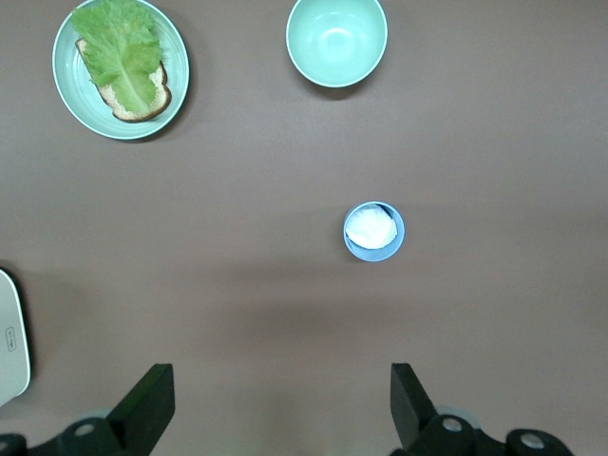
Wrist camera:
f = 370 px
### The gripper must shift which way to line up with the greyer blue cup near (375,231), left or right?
Right, I think.

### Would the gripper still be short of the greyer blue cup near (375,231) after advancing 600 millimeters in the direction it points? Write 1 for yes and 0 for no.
0

